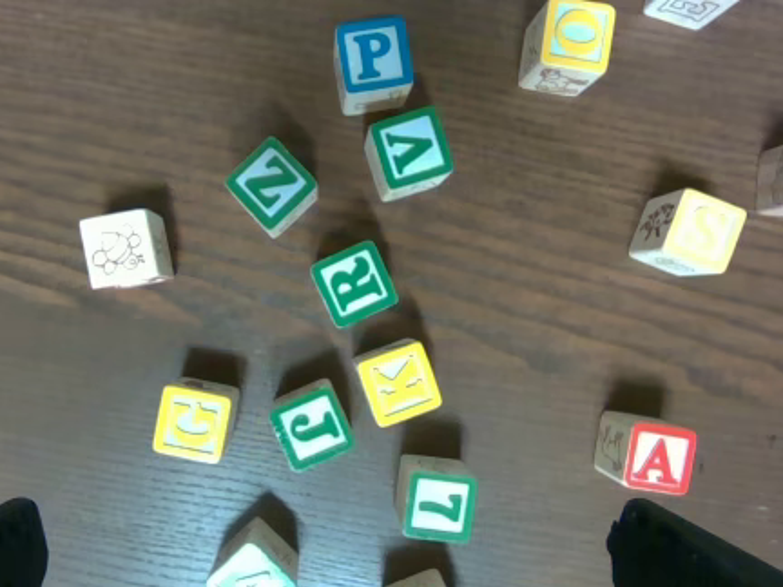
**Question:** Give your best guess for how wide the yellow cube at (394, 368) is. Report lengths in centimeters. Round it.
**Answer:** 3 centimeters.

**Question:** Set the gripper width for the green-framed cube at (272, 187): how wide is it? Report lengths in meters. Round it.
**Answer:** 0.03 meters.

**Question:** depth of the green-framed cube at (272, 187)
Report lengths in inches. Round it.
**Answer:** 10 inches.

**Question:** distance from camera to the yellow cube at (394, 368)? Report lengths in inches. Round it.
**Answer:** 10 inches.

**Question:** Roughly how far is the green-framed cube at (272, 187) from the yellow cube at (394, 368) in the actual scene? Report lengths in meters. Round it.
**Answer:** 0.09 meters.

